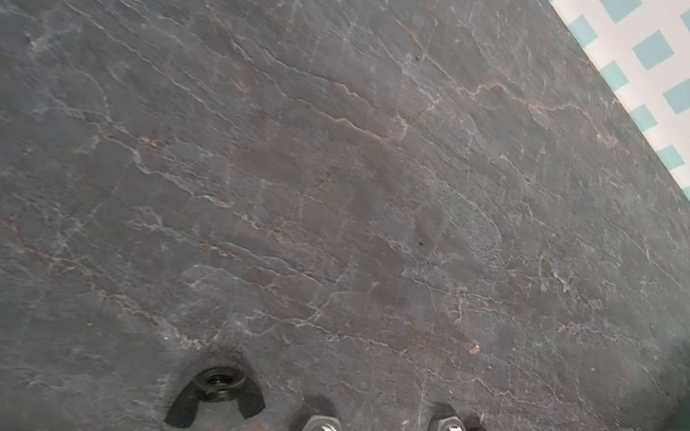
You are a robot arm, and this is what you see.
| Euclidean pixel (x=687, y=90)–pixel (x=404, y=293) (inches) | 16.1 |
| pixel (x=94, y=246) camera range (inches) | 8.0 |
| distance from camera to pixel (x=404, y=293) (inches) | 10.2 |
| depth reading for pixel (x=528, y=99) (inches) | 14.4 |
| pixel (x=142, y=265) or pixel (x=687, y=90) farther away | pixel (x=687, y=90) |
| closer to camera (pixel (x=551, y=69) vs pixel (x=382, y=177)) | pixel (x=382, y=177) |
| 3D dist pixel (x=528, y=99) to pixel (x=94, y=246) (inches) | 12.9 |
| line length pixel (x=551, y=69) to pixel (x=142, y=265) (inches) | 14.6 |
